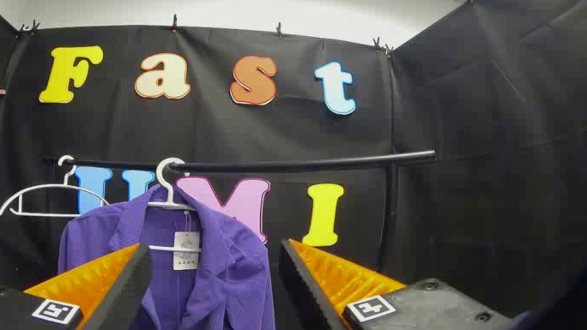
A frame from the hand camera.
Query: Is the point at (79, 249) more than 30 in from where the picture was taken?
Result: no
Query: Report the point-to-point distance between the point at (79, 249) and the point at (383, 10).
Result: 103.0 in
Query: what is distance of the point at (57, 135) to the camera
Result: 29.4 in
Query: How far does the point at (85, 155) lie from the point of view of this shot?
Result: 30.9 in
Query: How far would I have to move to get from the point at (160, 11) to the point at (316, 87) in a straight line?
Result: 44.7 in
